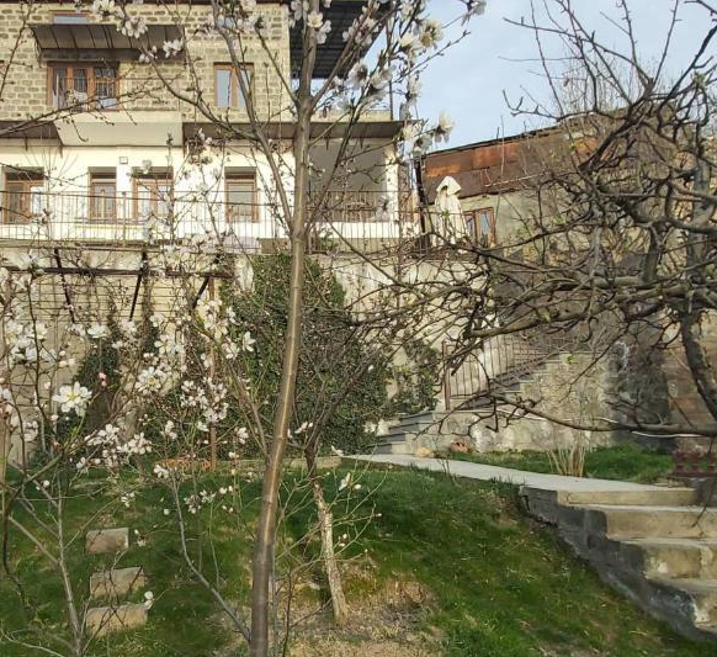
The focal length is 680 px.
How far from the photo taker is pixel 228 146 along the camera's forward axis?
2889mm

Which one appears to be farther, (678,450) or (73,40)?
(73,40)

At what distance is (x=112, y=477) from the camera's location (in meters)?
5.04

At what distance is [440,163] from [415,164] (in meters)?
18.3

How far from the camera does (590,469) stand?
32.6 feet

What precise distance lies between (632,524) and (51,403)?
4508mm

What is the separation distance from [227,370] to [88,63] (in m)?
19.9

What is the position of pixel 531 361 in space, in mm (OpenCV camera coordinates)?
(785, 160, 3150)

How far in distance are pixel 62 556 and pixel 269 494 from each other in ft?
2.40

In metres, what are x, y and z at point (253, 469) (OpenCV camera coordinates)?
(-0.98, 1.31, 6.21)

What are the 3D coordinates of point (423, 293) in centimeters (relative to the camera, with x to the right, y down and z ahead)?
(26, -13, 282)

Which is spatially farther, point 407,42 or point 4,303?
point 4,303

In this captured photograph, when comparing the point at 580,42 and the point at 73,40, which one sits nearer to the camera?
the point at 580,42

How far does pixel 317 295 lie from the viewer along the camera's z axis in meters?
3.48

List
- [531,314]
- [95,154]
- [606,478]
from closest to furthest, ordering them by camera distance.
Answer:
1. [531,314]
2. [606,478]
3. [95,154]

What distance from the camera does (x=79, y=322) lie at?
3.66 metres

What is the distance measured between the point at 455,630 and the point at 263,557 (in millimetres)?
3213

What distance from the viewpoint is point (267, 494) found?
4.76 ft

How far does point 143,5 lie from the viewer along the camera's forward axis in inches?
99.4

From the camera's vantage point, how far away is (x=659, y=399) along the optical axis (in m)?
12.8

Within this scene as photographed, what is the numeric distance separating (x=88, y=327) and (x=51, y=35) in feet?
61.6

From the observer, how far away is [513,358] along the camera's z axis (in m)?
13.0

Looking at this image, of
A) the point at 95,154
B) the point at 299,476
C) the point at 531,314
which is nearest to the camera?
the point at 531,314
